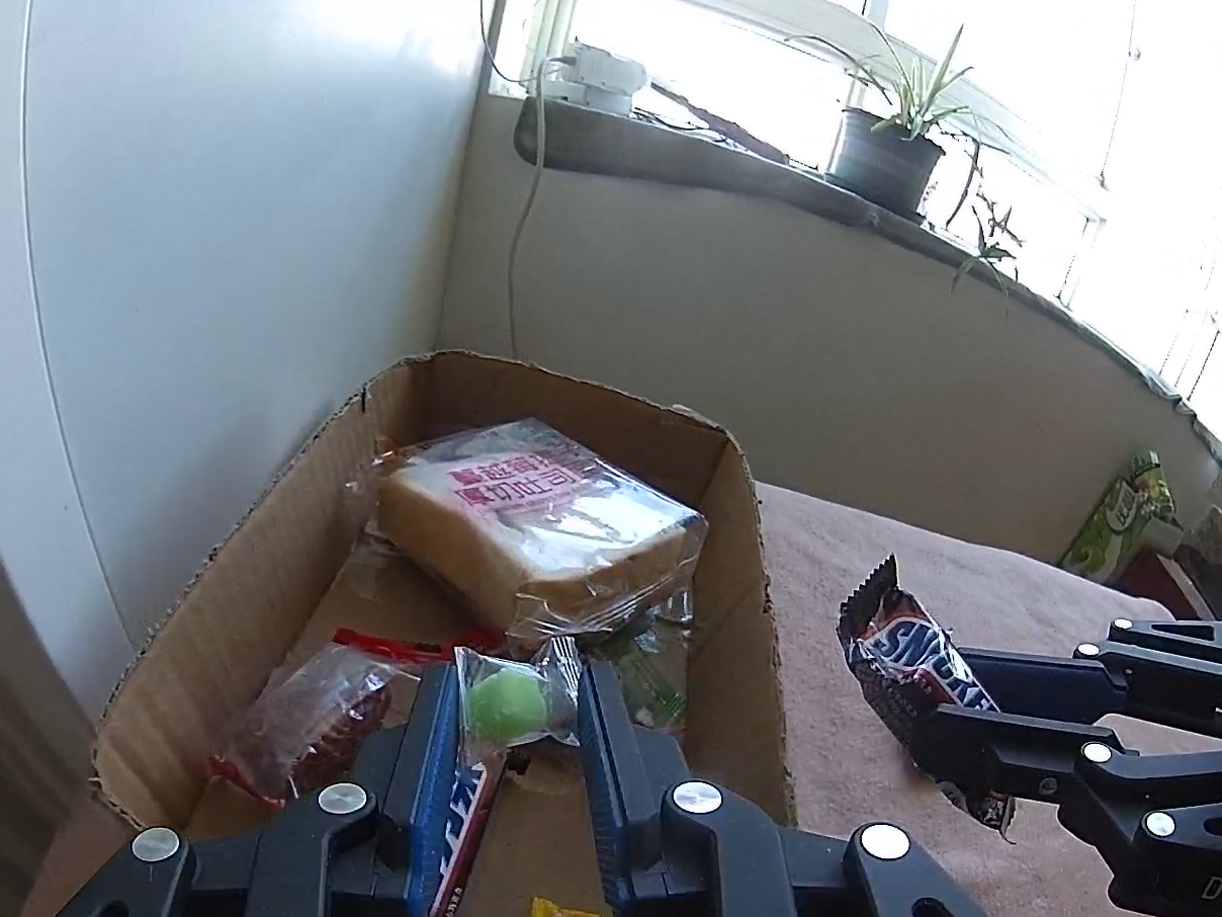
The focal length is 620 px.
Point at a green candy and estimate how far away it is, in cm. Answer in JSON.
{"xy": [506, 703], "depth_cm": 11.6}
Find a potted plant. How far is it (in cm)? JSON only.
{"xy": [882, 160], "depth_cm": 58.1}
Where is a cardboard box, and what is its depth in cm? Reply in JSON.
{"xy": [269, 598], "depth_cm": 20.3}
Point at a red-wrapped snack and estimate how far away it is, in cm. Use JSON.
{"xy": [904, 662], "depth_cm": 12.9}
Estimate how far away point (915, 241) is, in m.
0.60
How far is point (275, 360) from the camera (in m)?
0.29
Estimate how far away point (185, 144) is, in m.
0.15
